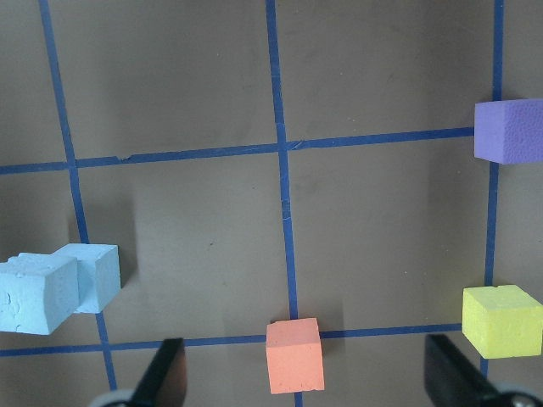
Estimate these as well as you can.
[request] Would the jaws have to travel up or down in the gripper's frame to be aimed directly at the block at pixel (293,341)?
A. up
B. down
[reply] B
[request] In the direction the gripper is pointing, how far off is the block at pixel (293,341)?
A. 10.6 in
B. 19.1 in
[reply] A
